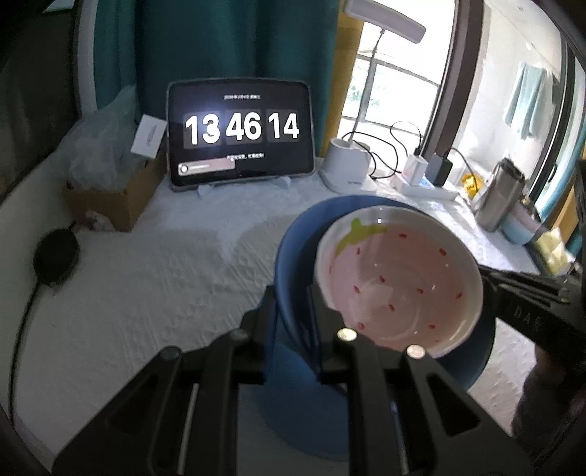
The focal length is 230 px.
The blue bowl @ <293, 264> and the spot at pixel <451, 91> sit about 649 millimetres from each other.
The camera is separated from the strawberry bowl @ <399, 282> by 168 millimetres.
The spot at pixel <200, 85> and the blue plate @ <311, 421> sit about 440 millimetres from each other.
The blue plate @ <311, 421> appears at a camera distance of 134 millimetres.
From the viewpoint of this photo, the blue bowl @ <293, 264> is 138 millimetres away.
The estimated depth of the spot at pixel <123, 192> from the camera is 208 millimetres.
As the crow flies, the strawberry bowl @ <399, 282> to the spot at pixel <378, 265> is 23 millimetres.
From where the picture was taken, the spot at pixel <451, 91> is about 397 millimetres away.
